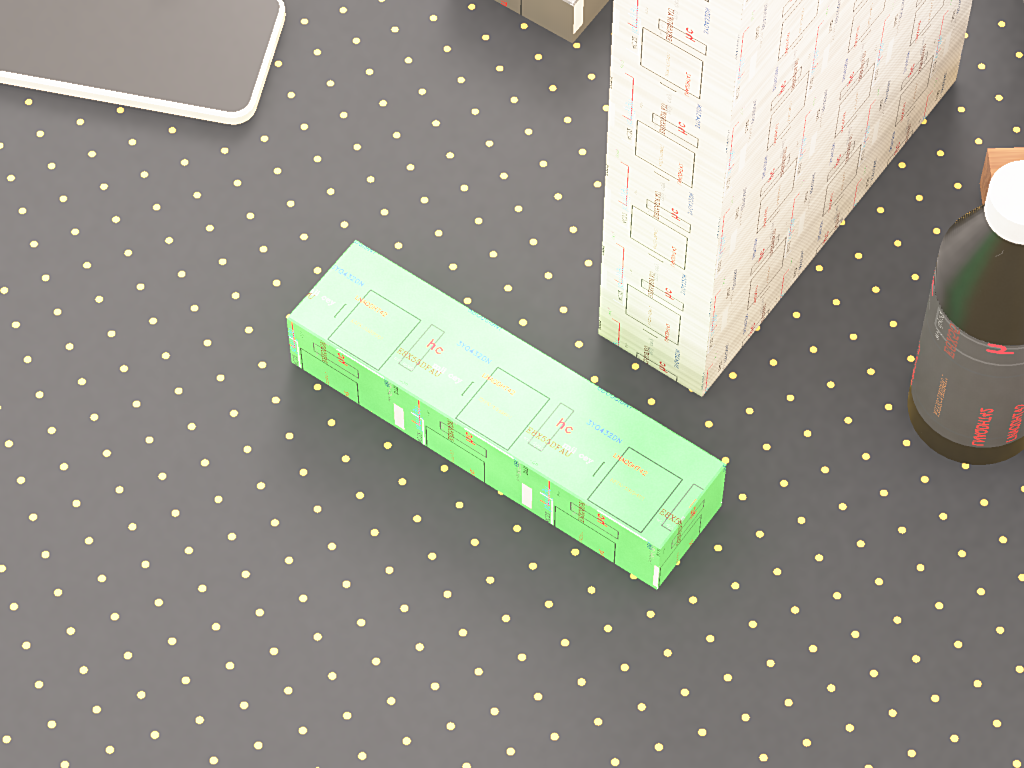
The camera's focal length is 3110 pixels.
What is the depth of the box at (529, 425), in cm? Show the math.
Physical size ~ 19.2 cm
Endpoints: (312, 290), (700, 532)
Apparent size = sqrt((700 - 312)**2 + (532 - 290)**2) = 457 px
Depth = focal length * physical size / apparent size = 3110 * 19.2 / 457 = 130.7 cm
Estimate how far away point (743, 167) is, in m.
1.194
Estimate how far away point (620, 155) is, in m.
1.215
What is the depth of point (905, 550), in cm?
128.4
